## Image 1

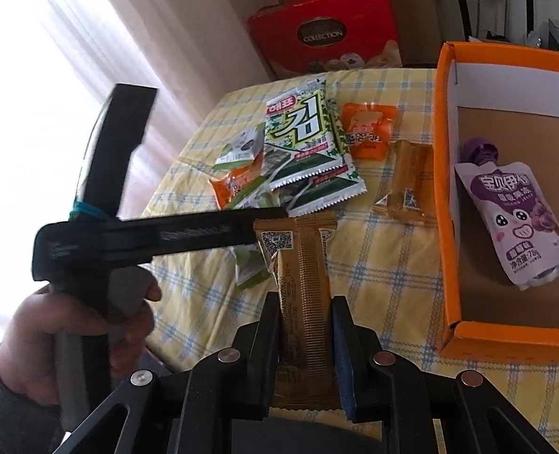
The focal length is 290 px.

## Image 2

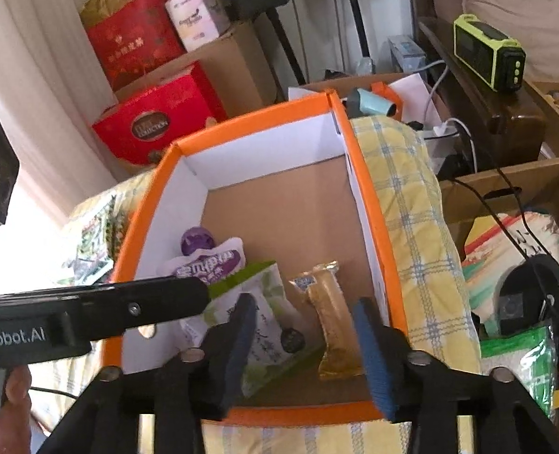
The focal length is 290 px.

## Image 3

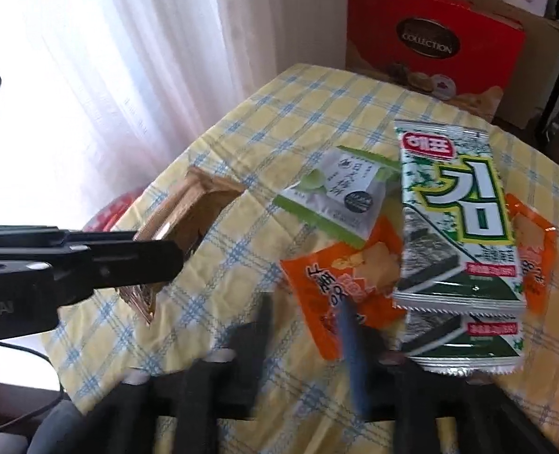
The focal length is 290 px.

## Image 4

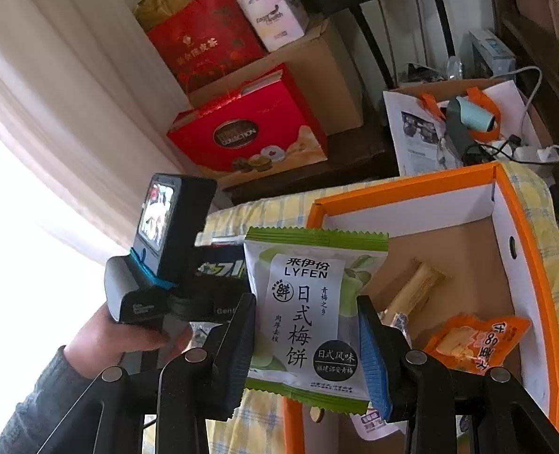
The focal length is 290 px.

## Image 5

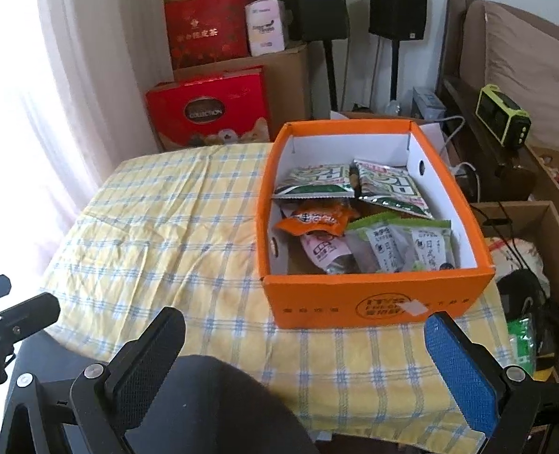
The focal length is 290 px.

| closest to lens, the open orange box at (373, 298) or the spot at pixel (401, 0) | the open orange box at (373, 298) |
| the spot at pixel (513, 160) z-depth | 40.3 cm |
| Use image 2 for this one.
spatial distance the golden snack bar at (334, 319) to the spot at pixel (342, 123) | 14.2 cm |
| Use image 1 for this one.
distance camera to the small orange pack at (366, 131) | 25.7 cm |
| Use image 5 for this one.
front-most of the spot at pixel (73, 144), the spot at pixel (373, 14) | the spot at pixel (73, 144) |
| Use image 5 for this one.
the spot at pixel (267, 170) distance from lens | 29.3 cm |
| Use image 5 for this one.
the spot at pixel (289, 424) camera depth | 17.6 cm |
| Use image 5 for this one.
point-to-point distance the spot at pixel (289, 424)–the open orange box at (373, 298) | 11.4 cm |
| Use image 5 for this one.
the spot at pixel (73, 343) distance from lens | 24.4 cm |
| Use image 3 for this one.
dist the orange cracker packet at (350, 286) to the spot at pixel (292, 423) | 8.0 cm |
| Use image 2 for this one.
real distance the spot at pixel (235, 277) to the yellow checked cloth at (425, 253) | 13.8 cm |
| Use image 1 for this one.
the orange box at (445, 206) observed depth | 12.1 cm |
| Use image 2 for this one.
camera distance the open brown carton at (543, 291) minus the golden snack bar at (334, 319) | 7.6 cm |
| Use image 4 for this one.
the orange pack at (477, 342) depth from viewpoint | 15.7 cm |
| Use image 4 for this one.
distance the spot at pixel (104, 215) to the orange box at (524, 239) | 57.1 cm |
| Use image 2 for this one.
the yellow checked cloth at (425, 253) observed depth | 19.7 cm |
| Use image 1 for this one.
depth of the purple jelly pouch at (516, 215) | 13.5 cm |
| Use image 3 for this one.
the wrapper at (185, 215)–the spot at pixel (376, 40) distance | 51.1 cm |
